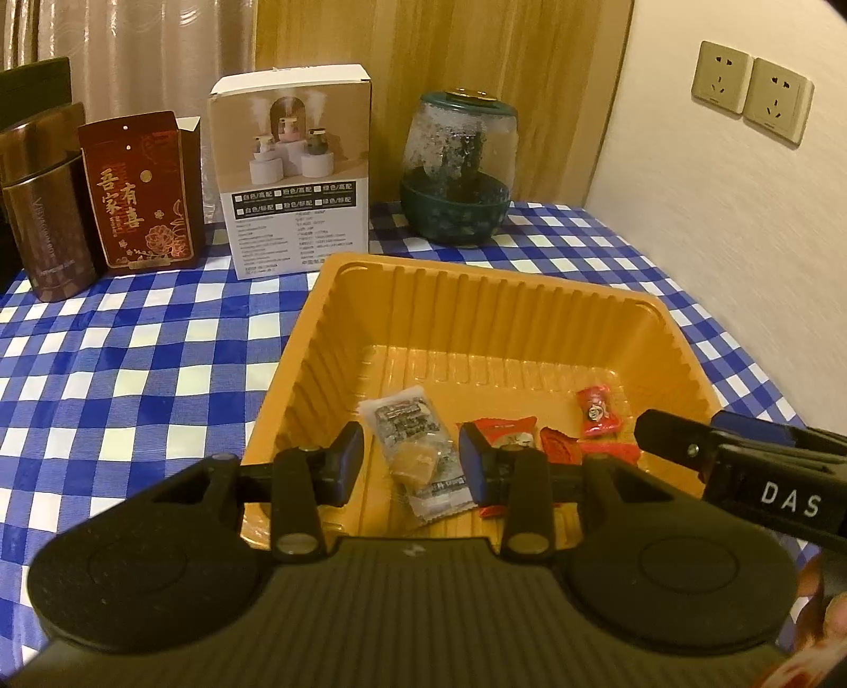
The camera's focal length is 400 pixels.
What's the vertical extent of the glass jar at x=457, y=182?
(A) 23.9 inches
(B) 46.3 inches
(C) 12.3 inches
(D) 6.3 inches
D
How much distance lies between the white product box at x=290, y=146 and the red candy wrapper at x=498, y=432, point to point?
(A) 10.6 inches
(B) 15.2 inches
A
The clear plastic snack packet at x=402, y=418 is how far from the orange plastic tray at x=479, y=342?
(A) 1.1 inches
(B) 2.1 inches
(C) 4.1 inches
C
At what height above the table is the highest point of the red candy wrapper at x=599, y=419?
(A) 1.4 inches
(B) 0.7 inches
B
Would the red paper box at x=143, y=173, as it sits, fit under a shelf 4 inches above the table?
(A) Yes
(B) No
B
